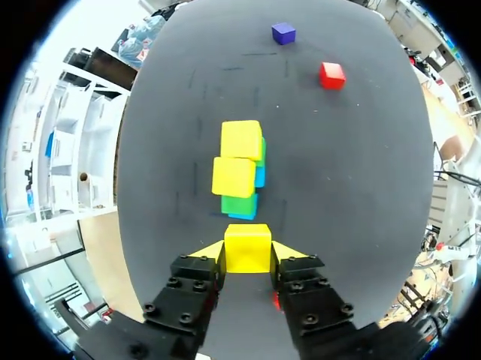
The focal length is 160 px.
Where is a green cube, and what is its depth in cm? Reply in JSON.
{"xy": [231, 205], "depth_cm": 15.9}
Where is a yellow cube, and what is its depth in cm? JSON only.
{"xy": [241, 136], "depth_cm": 12.2}
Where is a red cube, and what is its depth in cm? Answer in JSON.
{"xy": [331, 74], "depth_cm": 15.5}
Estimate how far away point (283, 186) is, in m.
0.205
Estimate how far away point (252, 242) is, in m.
0.098
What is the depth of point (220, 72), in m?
0.214
